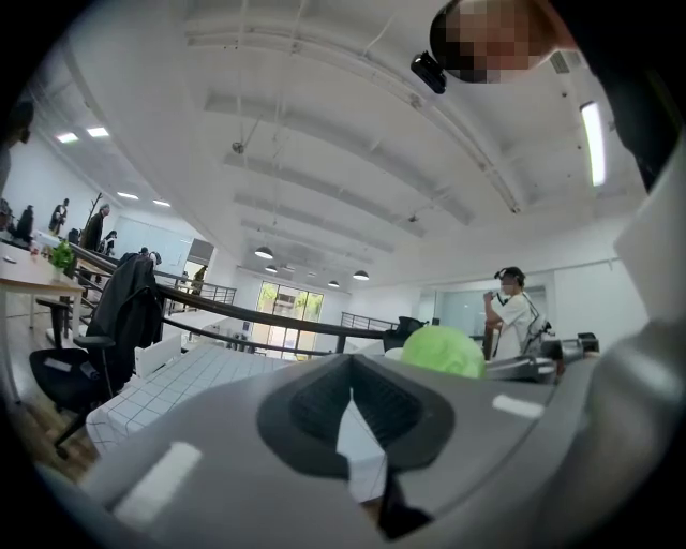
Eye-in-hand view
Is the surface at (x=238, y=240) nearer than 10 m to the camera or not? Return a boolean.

true

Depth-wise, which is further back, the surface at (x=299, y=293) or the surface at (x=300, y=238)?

surface at (x=299, y=293)

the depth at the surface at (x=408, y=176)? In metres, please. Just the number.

2.52

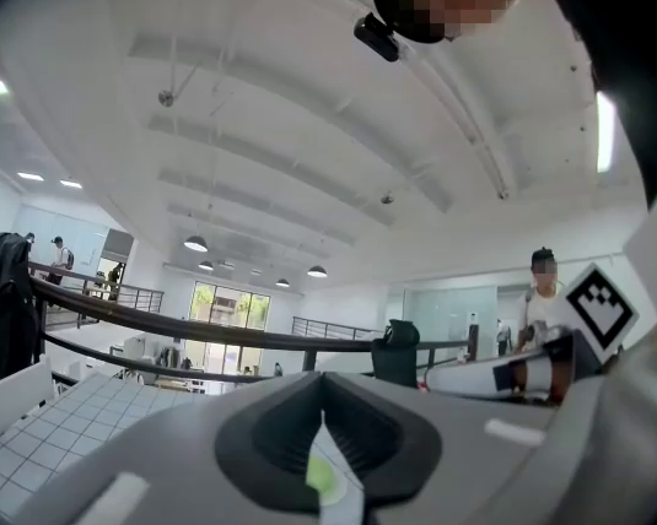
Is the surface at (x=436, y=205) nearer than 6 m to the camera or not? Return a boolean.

true

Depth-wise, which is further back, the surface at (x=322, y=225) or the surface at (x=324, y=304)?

surface at (x=324, y=304)

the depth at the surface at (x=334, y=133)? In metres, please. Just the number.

2.49

